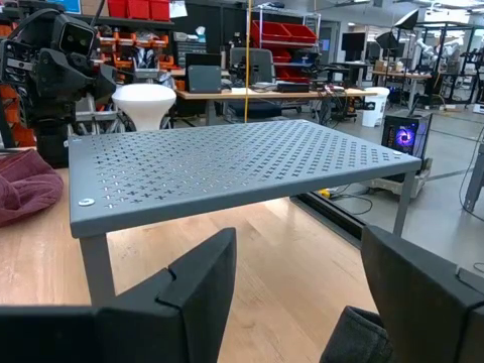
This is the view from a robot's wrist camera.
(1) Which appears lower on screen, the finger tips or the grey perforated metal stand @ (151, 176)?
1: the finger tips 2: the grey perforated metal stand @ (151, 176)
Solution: 1
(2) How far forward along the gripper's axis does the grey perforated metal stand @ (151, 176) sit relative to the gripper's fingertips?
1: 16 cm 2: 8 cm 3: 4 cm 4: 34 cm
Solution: 1
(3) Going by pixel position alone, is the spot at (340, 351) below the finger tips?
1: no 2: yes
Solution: 2
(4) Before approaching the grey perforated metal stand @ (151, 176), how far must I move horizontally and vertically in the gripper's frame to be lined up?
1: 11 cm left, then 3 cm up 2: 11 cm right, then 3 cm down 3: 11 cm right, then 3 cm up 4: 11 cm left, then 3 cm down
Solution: 4
